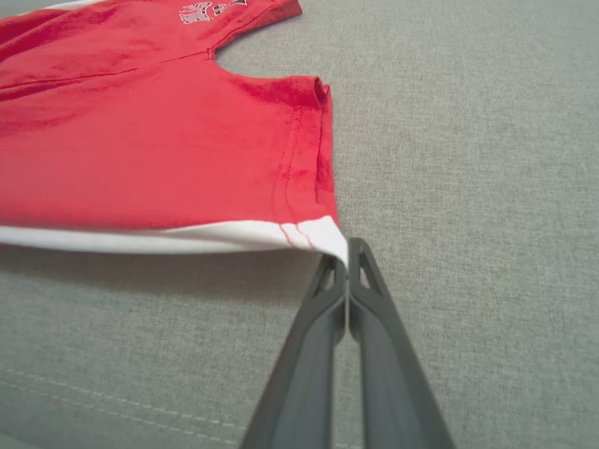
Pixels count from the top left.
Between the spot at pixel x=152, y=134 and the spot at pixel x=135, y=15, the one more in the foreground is the spot at pixel x=152, y=134.
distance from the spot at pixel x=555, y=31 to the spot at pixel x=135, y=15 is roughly 347 mm
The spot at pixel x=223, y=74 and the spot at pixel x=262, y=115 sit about 54 mm from each other.
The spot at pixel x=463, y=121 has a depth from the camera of 175 mm.
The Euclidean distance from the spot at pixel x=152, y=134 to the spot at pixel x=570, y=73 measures 271 mm.
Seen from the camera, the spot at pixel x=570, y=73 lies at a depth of 193 mm.
